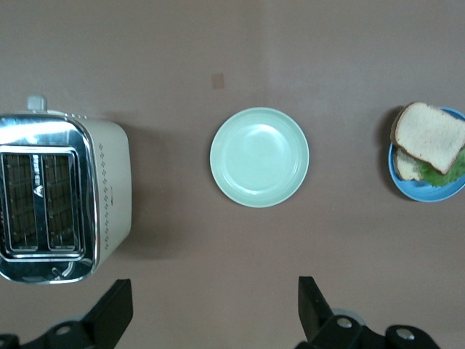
the toaster at x=65, y=165 from fingertips, gripper axes: left by 0.237 meters, up by 0.058 meters and forward by 0.249 meters
left-right and up-down from the gripper's centerline to the mint-green plate at x=259, y=153: right by 0.059 meters and up by 0.076 meters
the mint-green plate at x=259, y=153 offset from the jaw tips along pointing direction: 0.422 meters
